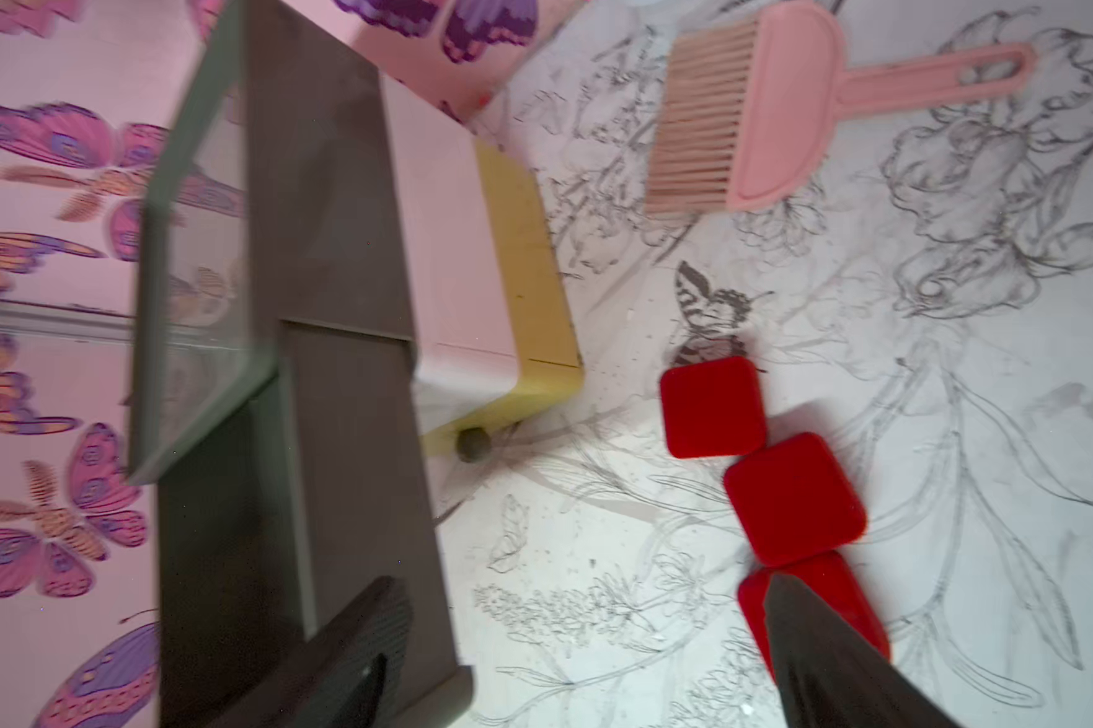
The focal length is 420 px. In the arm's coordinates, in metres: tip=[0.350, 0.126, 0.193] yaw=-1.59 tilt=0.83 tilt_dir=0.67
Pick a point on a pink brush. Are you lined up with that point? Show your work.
Pink brush: pixel (762, 88)
Going straight down, the gripper lands at: (759, 505)
Offset right in the picture ~ 0.013 m
Offset up in the picture ~ 0.234 m
Picture right, in the arm's axes = (cos(yaw), sin(yaw)) = (cos(-1.59), sin(-1.59)) = (-0.019, -1.000)
Picture up, in the arm's axes = (-sin(yaw), cos(yaw)) = (1.000, -0.019)
Move = offset right * picture right + offset up * picture up = 0.013 * (-0.019, -1.000) + 0.234 * (1.000, -0.019) = (0.234, -0.017) m
Goal = tip + move = (0.350, 0.126) + (0.234, -0.017) = (0.584, 0.109) m
Distance to move = sqrt(0.234**2 + (-0.017)**2) = 0.235 m
Lined up (within 0.02 m)? 0.235 >= 0.02, so no
